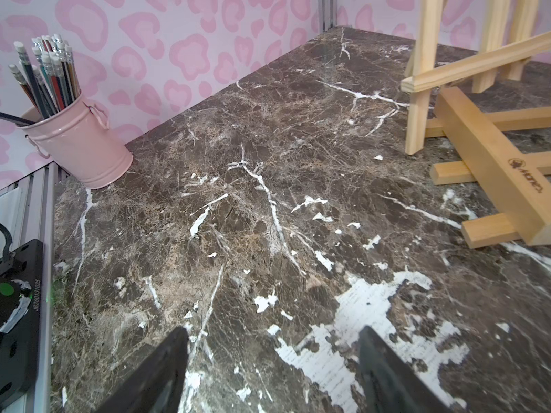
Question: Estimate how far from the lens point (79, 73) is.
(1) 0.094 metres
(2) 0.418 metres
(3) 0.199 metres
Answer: (2) 0.418 metres

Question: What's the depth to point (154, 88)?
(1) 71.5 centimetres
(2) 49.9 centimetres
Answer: (2) 49.9 centimetres

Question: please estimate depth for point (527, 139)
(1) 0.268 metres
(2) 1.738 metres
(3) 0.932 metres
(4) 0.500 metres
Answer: (1) 0.268 metres

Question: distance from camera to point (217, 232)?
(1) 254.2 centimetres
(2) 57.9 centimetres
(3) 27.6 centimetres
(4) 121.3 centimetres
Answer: (3) 27.6 centimetres

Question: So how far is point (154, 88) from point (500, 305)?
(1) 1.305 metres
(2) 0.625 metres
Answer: (2) 0.625 metres

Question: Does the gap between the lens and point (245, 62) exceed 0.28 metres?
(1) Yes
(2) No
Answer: (1) Yes

